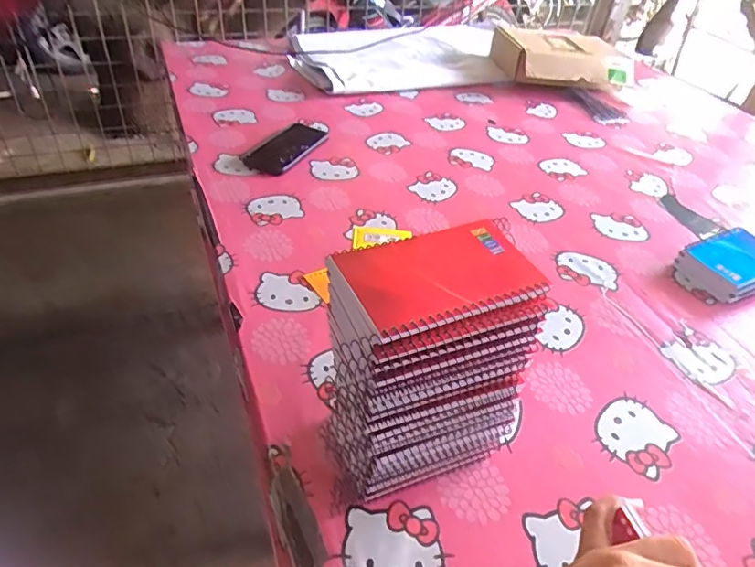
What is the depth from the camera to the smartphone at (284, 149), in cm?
88.6
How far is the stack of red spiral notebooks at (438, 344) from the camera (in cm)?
41.6
